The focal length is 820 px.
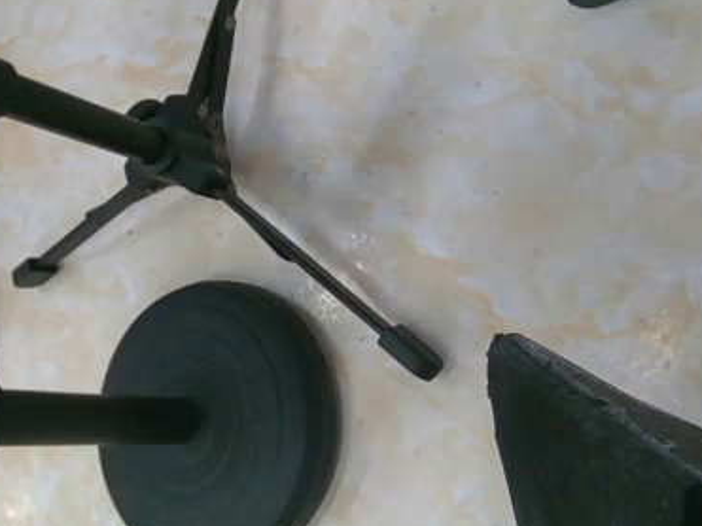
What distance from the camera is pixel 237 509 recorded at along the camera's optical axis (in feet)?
0.975

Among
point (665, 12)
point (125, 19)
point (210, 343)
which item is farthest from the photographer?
point (125, 19)

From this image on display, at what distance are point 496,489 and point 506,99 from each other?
0.129 meters

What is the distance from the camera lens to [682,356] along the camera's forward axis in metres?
0.250

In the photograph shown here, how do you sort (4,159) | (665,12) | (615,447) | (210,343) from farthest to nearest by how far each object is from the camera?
(4,159) > (210,343) > (665,12) > (615,447)

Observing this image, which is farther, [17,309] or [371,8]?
[17,309]

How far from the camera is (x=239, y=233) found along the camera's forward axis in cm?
33.0

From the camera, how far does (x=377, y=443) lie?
29.2 centimetres

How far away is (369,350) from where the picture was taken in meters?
0.297

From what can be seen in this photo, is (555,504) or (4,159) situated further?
(4,159)

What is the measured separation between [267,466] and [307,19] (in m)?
0.174

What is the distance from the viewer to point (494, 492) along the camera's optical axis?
0.887 feet

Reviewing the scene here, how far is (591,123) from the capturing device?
26.9cm

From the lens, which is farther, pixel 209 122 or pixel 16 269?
pixel 16 269

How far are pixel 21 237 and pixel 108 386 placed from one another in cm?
11.0

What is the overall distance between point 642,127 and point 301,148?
0.407ft

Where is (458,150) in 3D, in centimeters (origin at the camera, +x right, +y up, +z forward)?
(3.7, 3.9, 29.0)

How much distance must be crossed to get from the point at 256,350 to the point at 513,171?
0.112 metres

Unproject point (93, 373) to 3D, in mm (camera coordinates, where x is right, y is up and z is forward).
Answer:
(-116, -50, 359)

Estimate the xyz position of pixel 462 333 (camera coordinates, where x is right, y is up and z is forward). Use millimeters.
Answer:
(36, -24, 282)

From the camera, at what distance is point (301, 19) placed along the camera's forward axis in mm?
328

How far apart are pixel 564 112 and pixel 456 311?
7.4 centimetres

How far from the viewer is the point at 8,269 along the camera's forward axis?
396 millimetres
